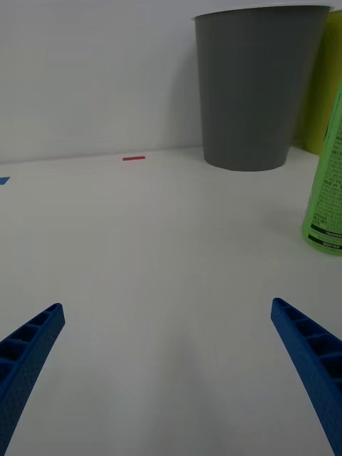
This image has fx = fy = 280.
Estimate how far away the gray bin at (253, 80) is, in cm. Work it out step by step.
Physical size ≈ 23.0 cm
Edge pixels: (261, 8), (272, 168)
Size in the image = sqrt((272 - 261)^2 + (168 - 8)^2) = 160 px
Depth = focal length * physical size / size in the image = 280 * 23.0 / 160 = 40.2 cm
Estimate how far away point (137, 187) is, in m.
0.45
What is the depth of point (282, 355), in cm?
17.9
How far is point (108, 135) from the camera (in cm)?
58.6
